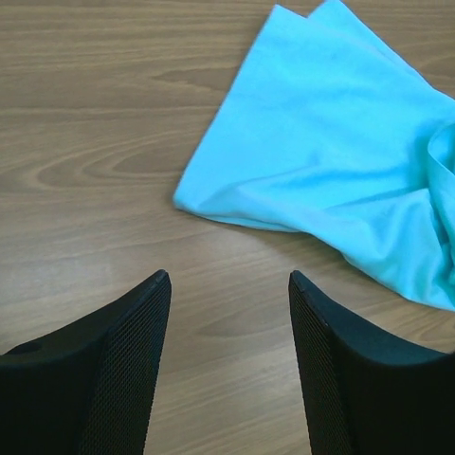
1. from the fingertips, is the teal cloth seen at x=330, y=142 under 40 centimetres away
yes
